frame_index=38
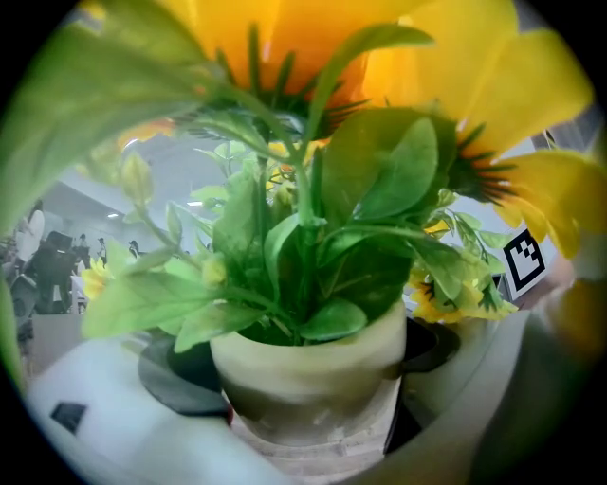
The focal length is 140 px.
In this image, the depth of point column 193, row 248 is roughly 4.5 metres.
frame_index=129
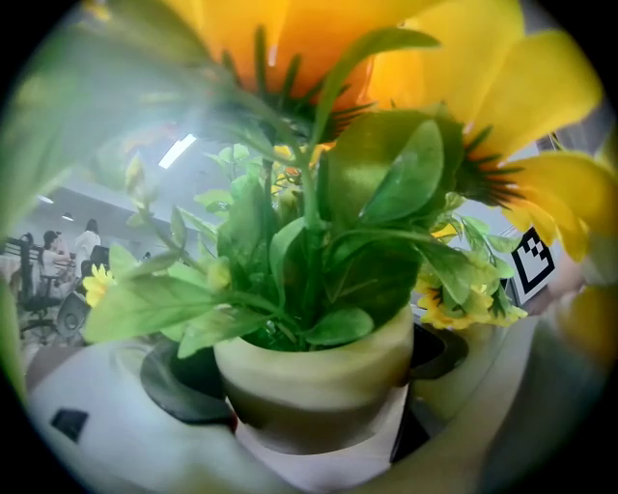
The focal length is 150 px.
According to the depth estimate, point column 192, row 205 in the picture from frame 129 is 3.4 metres from the camera.
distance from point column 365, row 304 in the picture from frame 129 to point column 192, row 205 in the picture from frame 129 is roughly 4.8 metres
